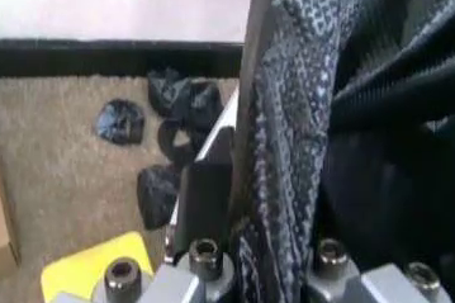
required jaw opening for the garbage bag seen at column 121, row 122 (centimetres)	6
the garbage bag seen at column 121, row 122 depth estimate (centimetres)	55
